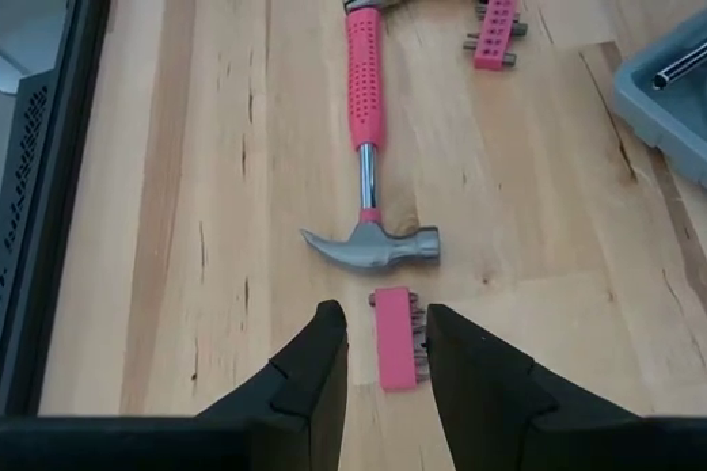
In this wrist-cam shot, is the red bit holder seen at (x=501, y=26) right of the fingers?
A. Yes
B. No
A
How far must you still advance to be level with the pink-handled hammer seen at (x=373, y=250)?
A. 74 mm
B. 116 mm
B
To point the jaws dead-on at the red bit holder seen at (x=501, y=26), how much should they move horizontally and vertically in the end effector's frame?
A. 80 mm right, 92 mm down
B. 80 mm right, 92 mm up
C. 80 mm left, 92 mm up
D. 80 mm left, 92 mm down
B
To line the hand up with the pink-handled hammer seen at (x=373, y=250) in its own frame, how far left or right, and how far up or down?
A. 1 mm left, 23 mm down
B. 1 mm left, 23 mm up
A
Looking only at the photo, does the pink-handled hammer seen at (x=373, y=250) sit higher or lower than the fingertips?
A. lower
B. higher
B
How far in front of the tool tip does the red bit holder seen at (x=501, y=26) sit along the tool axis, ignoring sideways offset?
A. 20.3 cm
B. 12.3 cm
A
